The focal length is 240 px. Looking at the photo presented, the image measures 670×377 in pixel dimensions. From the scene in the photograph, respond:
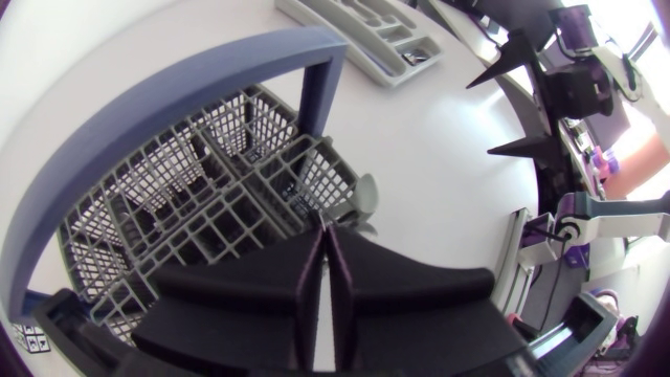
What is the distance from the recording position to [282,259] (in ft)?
0.203

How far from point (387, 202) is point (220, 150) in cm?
22.3

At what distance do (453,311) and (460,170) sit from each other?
391mm

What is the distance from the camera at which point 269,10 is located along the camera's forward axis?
1.421 ft

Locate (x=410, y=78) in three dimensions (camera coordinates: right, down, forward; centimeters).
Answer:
(17.6, -19.1, 44.0)

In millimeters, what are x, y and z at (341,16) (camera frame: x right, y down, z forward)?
(35, -324, 422)

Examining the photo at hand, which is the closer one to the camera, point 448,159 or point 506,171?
point 448,159

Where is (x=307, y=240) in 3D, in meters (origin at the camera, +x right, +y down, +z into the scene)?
(-0.006, 0.025, 0.082)

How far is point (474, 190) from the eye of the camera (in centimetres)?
35.8

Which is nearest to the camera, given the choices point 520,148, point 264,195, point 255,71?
point 255,71

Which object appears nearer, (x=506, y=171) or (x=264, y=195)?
(x=264, y=195)

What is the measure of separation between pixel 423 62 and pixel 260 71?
1.524ft

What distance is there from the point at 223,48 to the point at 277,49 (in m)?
0.018

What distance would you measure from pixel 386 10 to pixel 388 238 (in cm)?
56.5

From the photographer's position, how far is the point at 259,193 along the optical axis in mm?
145

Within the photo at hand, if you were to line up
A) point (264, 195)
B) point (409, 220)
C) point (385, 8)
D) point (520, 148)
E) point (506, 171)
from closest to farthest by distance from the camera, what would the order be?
point (264, 195) < point (520, 148) < point (409, 220) < point (506, 171) < point (385, 8)

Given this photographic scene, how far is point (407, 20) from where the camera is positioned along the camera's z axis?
1.618 feet

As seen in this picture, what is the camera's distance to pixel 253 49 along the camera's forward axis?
0.067 m

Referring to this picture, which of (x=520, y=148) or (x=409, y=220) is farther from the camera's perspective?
(x=409, y=220)

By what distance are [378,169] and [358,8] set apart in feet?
1.481

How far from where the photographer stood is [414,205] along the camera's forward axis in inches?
12.31

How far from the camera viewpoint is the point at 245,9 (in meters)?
0.418

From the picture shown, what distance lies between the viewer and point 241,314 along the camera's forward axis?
0.038 metres
